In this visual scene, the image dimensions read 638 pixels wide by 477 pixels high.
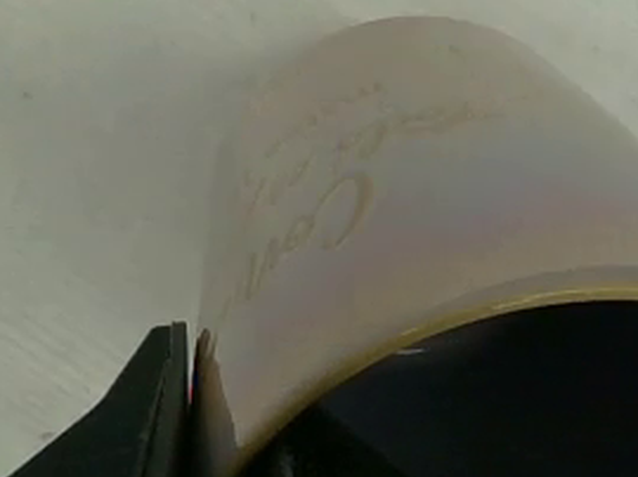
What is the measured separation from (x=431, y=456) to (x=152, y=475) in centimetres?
10.1

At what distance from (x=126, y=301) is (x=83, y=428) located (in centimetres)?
16.2

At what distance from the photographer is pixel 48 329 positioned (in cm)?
25.1

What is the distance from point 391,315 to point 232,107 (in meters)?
0.154

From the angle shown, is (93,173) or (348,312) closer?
(348,312)

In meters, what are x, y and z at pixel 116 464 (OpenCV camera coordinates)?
(-0.018, 0.020, 0.082)

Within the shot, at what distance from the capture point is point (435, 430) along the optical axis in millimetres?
178

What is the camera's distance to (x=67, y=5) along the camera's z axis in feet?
0.765

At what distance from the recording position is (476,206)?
4.76 inches

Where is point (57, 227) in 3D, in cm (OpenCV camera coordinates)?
(-7.1, -0.3, 24.5)

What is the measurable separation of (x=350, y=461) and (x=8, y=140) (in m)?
0.178

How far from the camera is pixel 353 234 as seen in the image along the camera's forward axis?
120 mm

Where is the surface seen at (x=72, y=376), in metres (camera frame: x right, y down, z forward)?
(-0.069, 0.038, 0.255)

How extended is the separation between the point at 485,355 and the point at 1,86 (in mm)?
140

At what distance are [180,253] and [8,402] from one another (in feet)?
0.210

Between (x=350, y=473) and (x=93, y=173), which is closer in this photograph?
(x=350, y=473)

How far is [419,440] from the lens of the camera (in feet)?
0.580

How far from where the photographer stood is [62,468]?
8.2 centimetres

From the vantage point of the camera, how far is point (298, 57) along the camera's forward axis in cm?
23.5

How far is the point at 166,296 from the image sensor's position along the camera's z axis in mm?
254
